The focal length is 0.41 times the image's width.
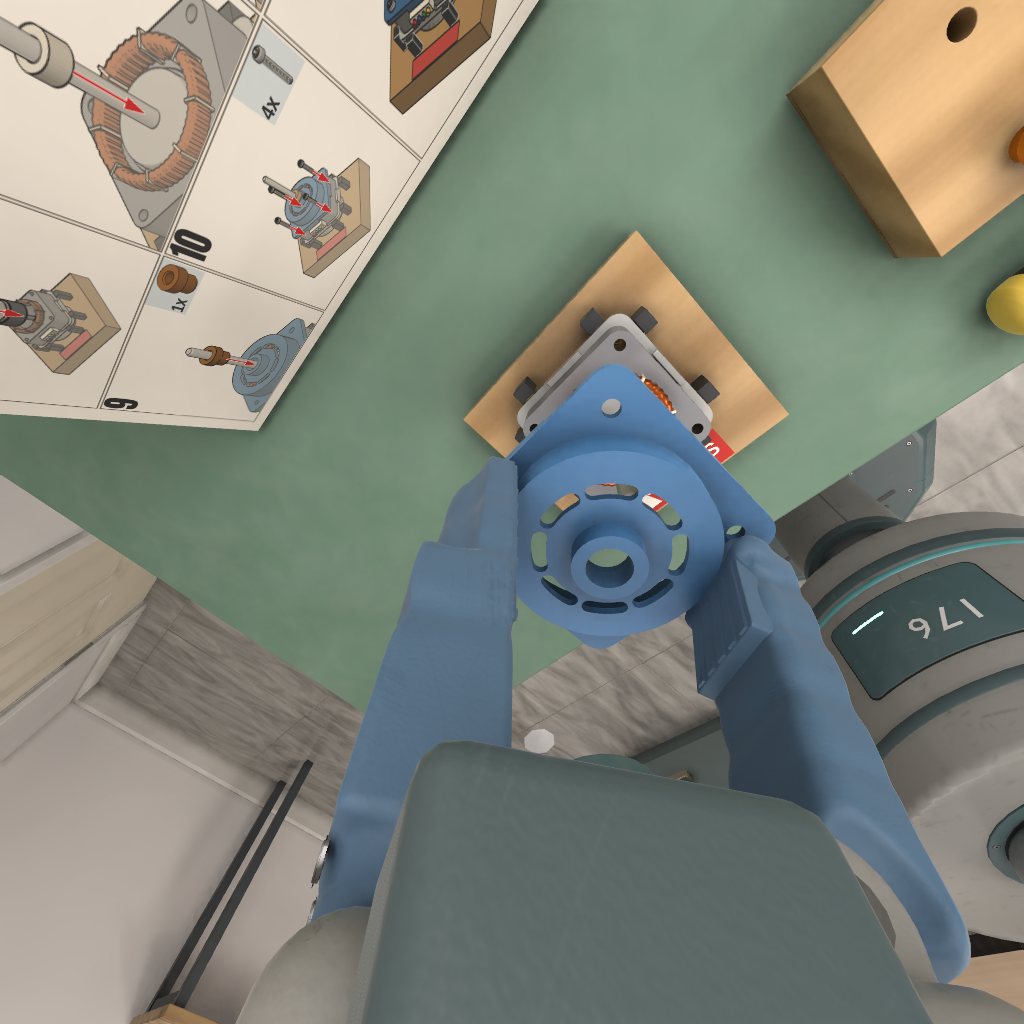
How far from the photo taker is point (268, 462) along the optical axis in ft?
1.153

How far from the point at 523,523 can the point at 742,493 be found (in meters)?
0.070

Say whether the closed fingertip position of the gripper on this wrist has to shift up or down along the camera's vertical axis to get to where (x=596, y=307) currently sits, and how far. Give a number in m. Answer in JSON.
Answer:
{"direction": "up", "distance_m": 0.110}

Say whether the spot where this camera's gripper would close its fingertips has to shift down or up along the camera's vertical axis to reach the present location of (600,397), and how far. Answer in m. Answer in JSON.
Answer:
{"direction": "up", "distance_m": 0.031}

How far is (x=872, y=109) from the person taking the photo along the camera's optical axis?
0.189 m

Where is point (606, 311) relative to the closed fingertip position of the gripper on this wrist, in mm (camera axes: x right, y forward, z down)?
(54, 98, -108)

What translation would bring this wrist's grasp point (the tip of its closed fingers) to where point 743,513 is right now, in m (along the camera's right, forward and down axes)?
(0.076, -0.005, 0.003)

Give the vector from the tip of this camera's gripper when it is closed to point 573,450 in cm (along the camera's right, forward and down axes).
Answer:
(2.0, -1.8, -1.6)

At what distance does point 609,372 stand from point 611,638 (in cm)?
10.2

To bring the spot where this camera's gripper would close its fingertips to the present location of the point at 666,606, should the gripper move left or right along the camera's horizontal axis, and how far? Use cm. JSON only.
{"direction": "right", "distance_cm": 5.3}

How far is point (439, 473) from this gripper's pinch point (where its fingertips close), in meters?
0.195

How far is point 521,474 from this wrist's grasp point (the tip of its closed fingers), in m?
0.011

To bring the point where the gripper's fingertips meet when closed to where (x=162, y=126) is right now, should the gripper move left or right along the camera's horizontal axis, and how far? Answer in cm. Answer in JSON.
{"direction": "left", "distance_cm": 12.9}

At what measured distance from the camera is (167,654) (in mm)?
1740

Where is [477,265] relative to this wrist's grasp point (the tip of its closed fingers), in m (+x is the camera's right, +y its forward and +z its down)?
(-0.019, 0.117, -0.143)

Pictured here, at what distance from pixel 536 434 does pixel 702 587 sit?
72 mm

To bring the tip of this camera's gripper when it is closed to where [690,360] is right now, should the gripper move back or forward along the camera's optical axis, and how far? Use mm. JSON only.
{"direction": "forward", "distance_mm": 105}

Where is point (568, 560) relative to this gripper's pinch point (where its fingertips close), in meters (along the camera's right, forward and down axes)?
(0.020, -0.005, 0.018)

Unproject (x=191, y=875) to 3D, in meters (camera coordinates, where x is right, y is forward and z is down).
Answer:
(-1.234, 1.741, 1.399)

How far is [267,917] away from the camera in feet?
5.960
